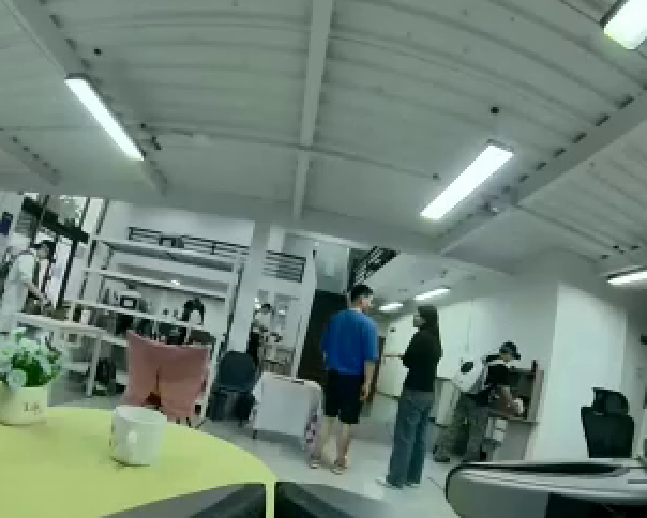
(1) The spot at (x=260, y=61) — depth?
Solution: That's 2.319 meters.
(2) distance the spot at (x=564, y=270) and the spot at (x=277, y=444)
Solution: approx 4.239 meters
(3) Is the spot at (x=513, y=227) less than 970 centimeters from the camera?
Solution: yes
